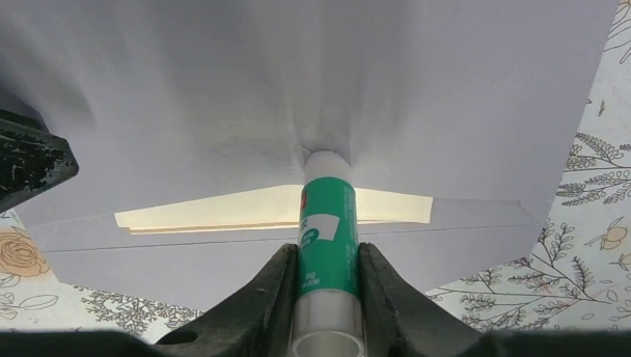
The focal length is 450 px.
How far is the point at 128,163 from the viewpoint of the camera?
0.173 metres

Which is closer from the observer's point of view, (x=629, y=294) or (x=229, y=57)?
(x=229, y=57)

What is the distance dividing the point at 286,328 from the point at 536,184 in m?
0.127

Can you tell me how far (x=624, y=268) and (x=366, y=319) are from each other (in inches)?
6.63

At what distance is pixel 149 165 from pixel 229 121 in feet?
0.122

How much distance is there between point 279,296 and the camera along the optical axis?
99 mm

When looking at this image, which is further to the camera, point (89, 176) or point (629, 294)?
point (629, 294)

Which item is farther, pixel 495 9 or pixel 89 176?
pixel 89 176

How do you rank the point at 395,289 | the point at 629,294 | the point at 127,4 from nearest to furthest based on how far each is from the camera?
the point at 395,289 < the point at 127,4 < the point at 629,294

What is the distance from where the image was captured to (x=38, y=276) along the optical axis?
0.673 feet

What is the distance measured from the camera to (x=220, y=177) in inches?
6.96

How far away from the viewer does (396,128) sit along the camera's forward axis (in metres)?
0.166

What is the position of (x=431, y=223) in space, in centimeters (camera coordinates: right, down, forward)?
(5.0, 2.0, 19.2)

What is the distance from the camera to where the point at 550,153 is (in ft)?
0.569

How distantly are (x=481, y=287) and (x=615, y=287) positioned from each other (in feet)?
0.231

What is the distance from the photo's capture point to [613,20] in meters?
0.146

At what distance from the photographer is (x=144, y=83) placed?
0.156m

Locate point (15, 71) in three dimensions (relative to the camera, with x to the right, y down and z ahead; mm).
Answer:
(-100, -36, 153)

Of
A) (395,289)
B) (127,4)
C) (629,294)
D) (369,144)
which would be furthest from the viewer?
(629,294)

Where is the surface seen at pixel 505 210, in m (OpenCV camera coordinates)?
(0.081, 0.014, 0.188)

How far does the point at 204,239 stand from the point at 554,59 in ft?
0.499

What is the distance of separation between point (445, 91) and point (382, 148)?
0.101 ft

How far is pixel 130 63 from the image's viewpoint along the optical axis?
15.2 cm
